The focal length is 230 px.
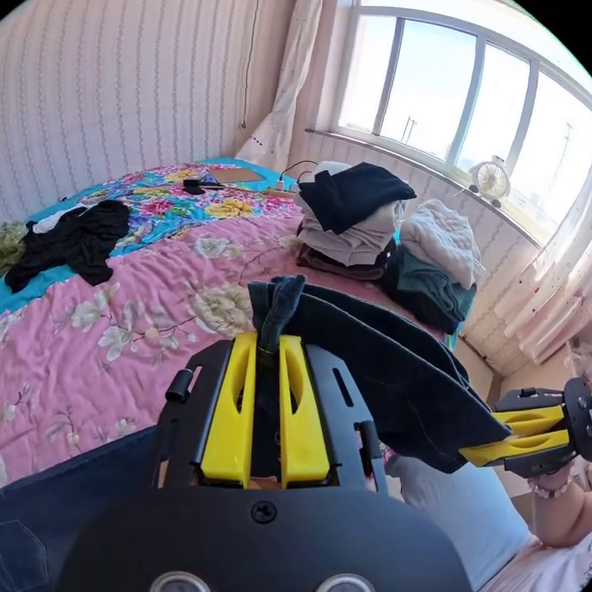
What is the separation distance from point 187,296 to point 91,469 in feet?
1.716

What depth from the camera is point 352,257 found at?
0.782m

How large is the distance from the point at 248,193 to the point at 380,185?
0.905 meters

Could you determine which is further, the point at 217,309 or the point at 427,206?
the point at 427,206

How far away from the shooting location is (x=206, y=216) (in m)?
1.038

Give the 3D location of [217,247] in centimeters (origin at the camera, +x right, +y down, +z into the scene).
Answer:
(-28.6, -18.7, 82.2)

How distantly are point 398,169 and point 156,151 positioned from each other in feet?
6.677

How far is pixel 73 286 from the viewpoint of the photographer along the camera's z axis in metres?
0.566

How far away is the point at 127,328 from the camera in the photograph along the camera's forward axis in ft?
1.712

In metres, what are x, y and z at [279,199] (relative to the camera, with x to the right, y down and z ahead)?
(-0.091, -0.579, 1.335)

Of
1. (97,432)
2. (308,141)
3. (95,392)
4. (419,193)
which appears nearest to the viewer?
(97,432)

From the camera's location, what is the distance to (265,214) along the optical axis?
1151 millimetres

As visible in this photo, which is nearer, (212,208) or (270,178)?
(212,208)

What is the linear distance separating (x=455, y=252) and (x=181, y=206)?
4.055ft

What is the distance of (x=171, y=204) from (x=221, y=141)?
4.419 ft

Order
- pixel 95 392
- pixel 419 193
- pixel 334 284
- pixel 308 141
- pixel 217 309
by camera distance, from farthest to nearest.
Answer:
pixel 308 141
pixel 419 193
pixel 334 284
pixel 217 309
pixel 95 392

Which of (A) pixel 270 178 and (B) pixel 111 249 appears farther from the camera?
(A) pixel 270 178

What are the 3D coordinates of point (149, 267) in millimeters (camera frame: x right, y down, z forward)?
(-494, -111, 685)

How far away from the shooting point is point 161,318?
569 millimetres

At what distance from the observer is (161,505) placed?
34mm

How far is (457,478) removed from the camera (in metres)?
0.337

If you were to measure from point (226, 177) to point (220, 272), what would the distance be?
116.6 centimetres

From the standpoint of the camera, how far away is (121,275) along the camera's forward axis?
0.629 metres
